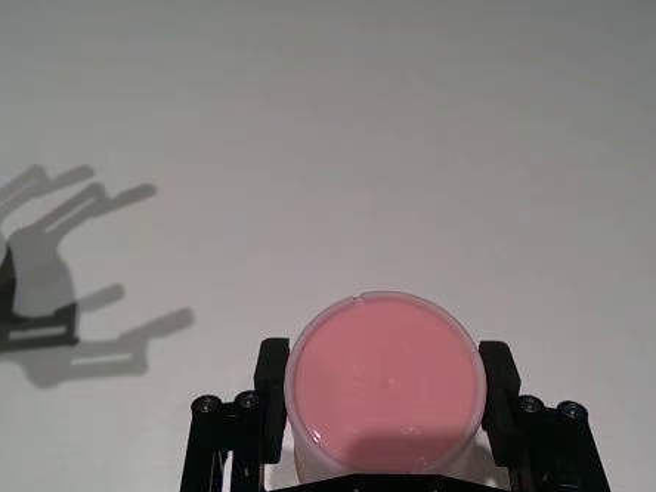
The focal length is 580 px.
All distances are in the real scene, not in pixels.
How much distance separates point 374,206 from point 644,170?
138 mm

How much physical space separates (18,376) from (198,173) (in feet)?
0.449

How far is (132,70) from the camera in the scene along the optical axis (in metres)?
0.371

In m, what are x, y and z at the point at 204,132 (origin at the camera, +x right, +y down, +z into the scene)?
(-0.070, -0.064, 0.339)

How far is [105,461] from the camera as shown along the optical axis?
0.831 ft

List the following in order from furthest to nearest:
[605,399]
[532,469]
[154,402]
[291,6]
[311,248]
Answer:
[291,6] → [311,248] → [154,402] → [605,399] → [532,469]

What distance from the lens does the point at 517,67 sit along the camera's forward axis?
0.334m

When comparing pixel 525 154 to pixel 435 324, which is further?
pixel 525 154

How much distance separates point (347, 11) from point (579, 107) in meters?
0.154

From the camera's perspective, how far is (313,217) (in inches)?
11.90

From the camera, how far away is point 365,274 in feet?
0.927

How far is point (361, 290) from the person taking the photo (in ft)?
0.914

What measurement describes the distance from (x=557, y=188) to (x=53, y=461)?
0.272 meters

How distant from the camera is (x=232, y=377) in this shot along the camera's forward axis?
0.265m

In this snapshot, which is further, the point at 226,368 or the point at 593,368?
the point at 226,368

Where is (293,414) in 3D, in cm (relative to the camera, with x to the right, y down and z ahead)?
(-0.9, 4.3, 14.8)

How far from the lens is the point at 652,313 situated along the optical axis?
25.5 cm

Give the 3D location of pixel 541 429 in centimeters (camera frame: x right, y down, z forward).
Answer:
(5.2, 4.5, 13.7)

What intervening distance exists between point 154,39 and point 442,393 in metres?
0.320

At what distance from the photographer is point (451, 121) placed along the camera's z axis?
1.055 ft

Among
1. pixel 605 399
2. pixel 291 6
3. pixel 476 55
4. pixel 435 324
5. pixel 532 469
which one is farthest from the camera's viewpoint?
pixel 291 6

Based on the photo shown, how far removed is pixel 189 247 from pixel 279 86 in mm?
114

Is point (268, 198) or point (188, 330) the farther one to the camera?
point (268, 198)
